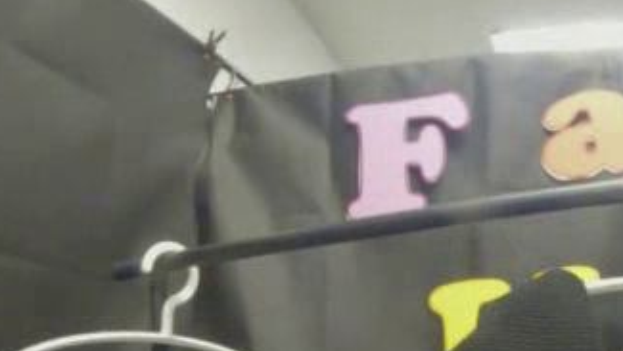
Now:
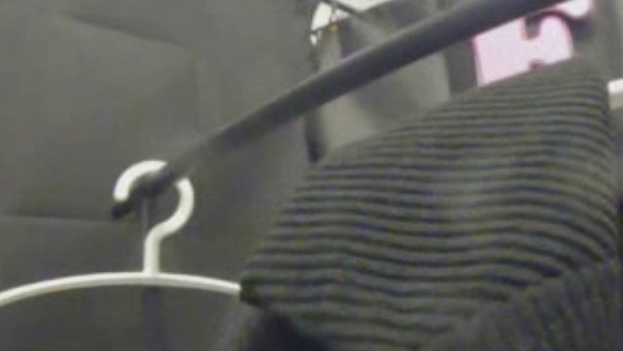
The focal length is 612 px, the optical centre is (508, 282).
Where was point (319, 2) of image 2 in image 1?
[220, 68]
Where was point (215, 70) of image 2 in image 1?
[129, 124]
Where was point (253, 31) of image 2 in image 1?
[166, 90]
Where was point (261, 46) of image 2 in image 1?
[170, 107]
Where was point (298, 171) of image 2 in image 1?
[185, 231]
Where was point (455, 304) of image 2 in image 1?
out of view
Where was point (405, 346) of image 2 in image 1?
out of view
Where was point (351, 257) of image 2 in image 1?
out of view
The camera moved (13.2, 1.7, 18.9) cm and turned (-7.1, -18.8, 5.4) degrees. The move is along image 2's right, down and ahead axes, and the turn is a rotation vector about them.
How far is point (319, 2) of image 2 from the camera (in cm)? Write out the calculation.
In image 1: (220, 68)
Lens distortion: too large to triangulate
Depth ≈ 142.5 cm
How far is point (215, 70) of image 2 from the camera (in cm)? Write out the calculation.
In image 1: (129, 124)
Lens distortion: too large to triangulate
Depth ≈ 110.0 cm
